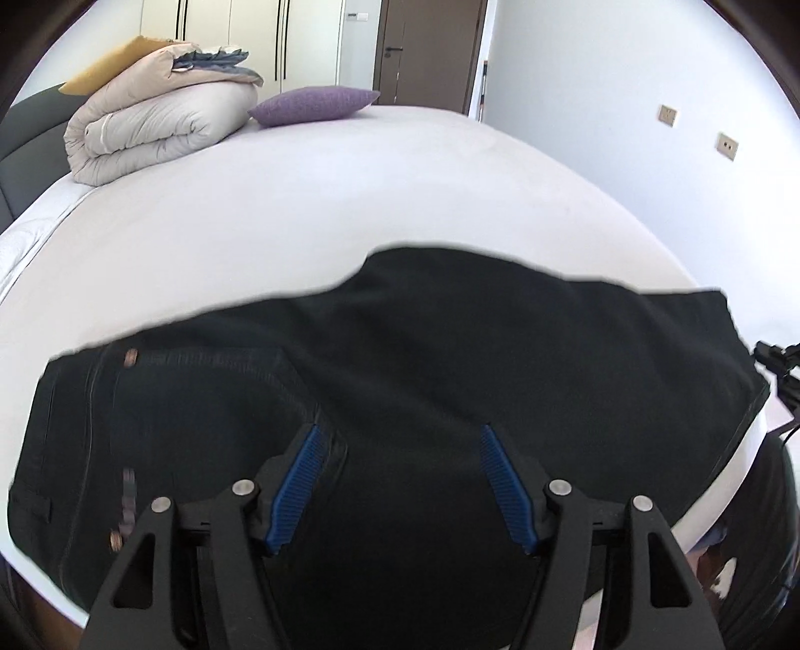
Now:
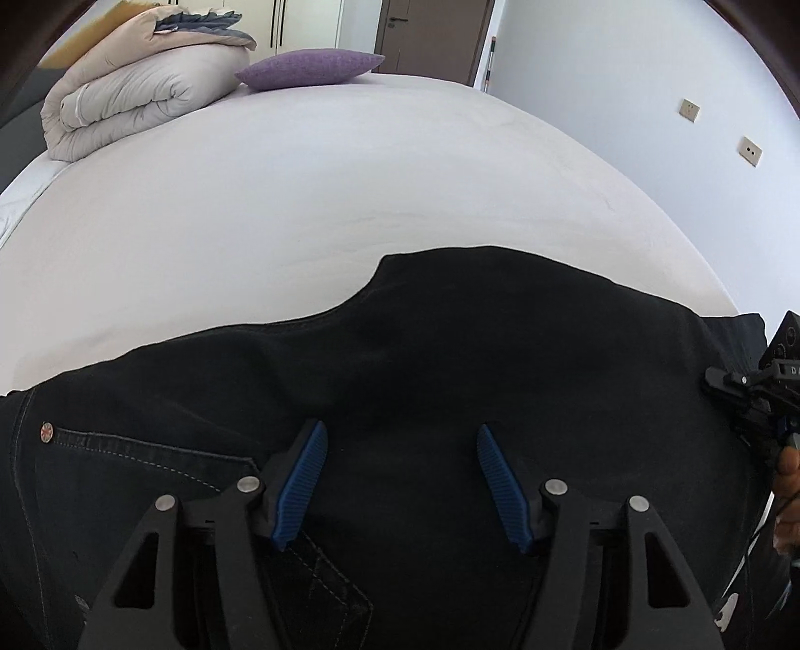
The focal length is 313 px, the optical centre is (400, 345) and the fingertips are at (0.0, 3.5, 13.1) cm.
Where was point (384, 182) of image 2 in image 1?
[375, 206]
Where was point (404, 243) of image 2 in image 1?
[388, 244]
